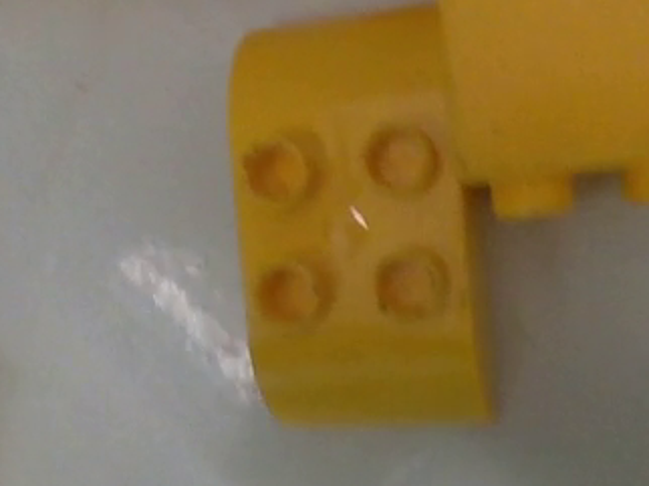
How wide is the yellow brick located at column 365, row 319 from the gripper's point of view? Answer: About 3.1 centimetres across.
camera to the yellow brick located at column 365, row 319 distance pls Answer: That's 10.6 centimetres.
